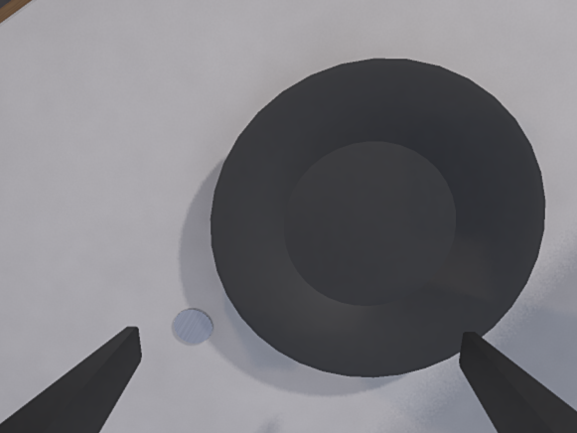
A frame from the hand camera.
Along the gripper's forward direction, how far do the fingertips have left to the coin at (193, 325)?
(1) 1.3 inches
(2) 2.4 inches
2
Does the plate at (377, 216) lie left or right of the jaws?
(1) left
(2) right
2
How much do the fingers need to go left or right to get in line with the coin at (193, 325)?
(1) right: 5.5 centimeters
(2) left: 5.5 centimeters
2
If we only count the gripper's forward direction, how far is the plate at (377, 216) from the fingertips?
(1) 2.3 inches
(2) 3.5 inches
1
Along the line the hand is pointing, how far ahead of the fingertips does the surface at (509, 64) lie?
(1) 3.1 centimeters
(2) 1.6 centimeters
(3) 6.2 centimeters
3
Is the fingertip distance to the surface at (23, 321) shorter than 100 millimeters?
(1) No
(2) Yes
1
